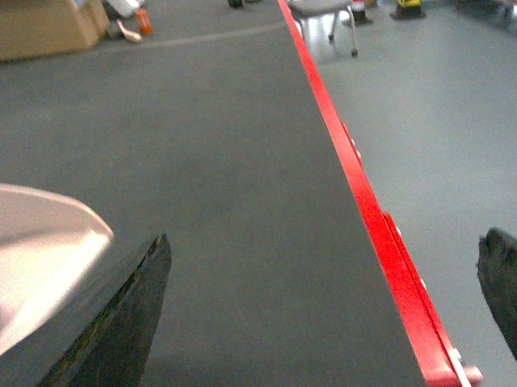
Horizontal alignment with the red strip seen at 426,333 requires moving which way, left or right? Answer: Right
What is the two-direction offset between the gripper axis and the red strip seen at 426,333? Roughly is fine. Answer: 136 mm to the right, 270 mm down
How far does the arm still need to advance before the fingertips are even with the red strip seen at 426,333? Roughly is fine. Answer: ~174 mm
